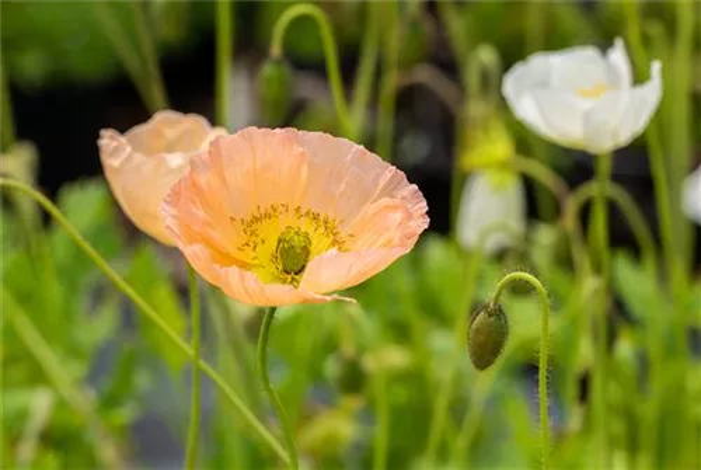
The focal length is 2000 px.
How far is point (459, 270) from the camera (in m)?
1.053
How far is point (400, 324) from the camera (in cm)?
105.4
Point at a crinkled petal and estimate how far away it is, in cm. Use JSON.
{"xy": [248, 282], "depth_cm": 54.9}
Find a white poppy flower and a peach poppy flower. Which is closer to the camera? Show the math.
White poppy flower: at (583, 97), depth ≈ 77.2 cm
Peach poppy flower: at (292, 215), depth ≈ 59.1 cm
Comparison: 59.1 < 77.2
Closer to the camera: peach poppy flower
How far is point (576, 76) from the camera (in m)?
0.811
